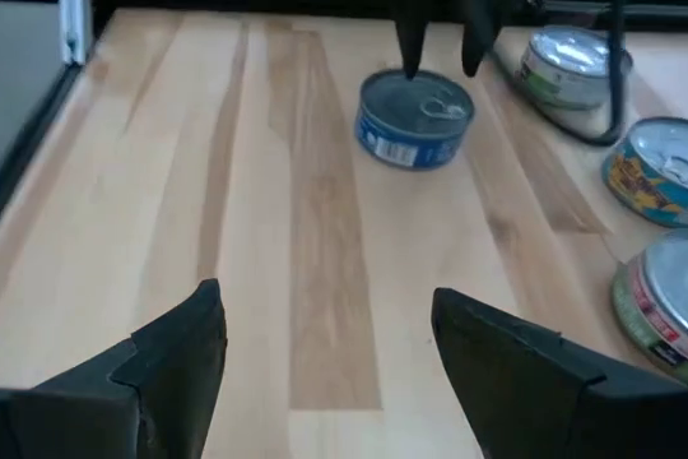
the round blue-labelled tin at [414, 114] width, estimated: 3.0 in
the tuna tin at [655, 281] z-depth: 8.6 in
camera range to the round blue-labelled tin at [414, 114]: 11.8 in
